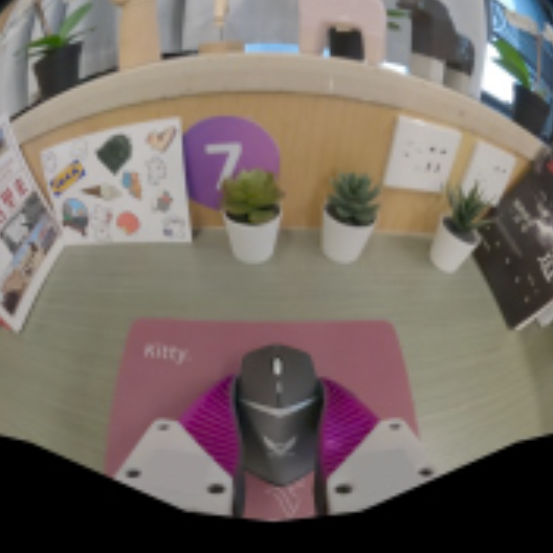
Could you figure out which of pixel (146, 331) and pixel (105, 243) is farther away?
Pixel (105, 243)
nearer the camera? pixel (186, 243) or pixel (340, 142)
Pixel (340, 142)
From where this photo was taken, how far away is pixel (296, 212)? (Unit: cm)
32.9 cm
the depth at pixel (111, 296)? (Unit: cm)
26.8 cm
Find the depth of pixel (164, 98). (Unit: cm)
21.6 cm
